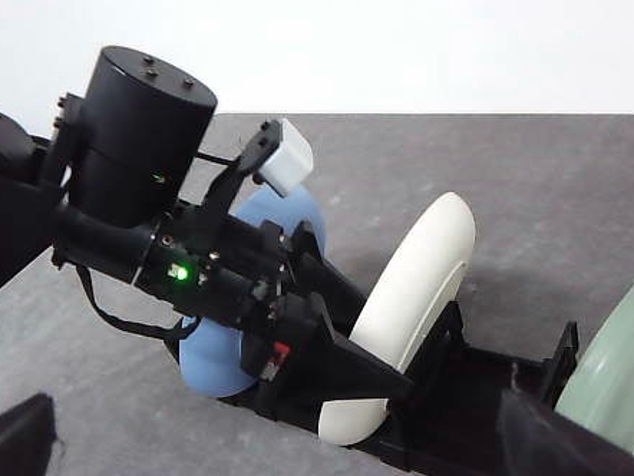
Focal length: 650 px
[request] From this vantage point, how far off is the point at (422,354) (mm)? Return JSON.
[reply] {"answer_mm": 482}
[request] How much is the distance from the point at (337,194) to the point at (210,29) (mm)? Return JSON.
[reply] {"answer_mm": 372}
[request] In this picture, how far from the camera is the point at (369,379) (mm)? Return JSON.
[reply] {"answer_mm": 375}
